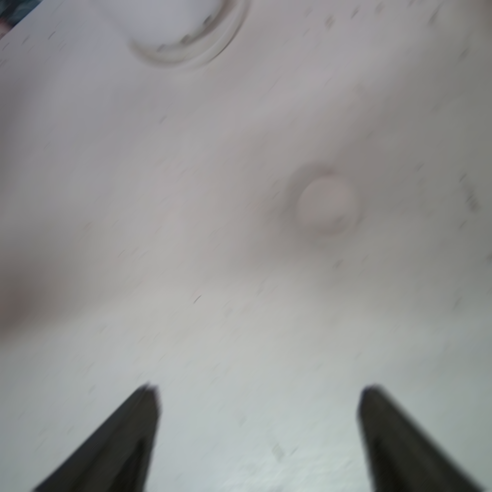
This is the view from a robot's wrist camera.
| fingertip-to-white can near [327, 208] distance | 10 cm |
